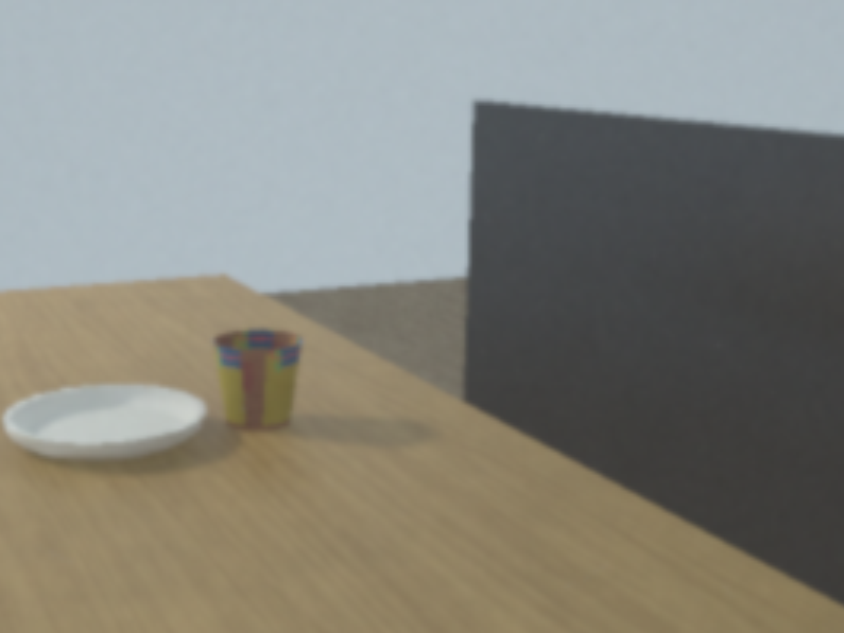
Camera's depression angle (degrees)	13
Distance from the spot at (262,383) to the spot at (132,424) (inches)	4
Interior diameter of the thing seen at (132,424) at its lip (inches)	5
